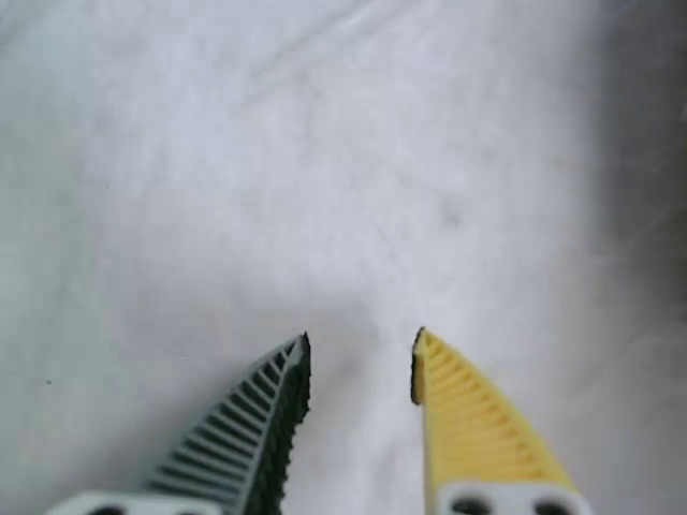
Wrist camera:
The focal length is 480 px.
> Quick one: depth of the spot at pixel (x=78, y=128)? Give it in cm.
About 15.8 centimeters.
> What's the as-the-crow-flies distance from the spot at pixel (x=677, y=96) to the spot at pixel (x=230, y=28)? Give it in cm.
About 15.2 centimeters.
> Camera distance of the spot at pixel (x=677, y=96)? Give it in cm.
About 16.3 centimeters.
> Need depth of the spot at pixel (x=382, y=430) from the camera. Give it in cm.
About 14.7 centimeters.
